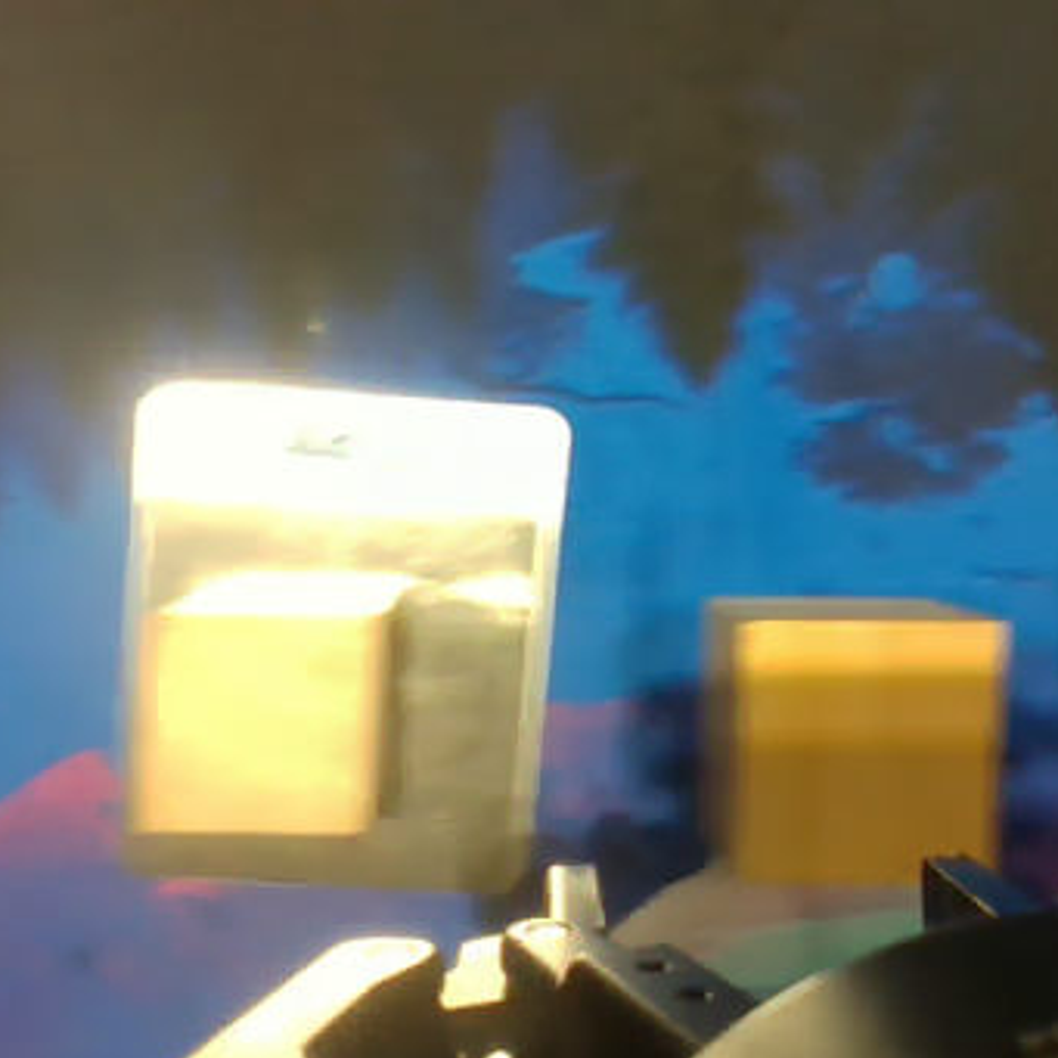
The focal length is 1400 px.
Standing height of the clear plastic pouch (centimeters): 6.8
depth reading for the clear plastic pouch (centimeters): 30.7
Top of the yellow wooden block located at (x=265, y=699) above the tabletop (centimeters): 6.8
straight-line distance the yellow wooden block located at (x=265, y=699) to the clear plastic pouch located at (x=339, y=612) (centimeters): 2.5
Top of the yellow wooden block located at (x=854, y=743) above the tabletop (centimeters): 5.8
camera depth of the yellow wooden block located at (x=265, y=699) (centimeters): 30.4
